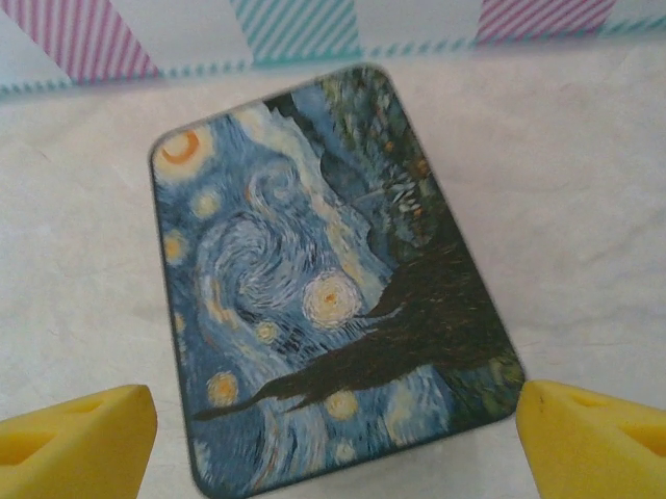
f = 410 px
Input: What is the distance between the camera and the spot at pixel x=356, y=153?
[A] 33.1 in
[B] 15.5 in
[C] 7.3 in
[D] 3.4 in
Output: C
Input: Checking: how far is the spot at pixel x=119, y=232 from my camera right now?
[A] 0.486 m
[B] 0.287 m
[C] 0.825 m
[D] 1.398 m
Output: B
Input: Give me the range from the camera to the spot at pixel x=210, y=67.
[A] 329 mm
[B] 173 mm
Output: A
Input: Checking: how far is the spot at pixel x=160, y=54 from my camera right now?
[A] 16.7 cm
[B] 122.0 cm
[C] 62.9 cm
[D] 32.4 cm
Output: D
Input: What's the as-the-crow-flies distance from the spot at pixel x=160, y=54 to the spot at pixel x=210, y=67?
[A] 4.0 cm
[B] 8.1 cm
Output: A
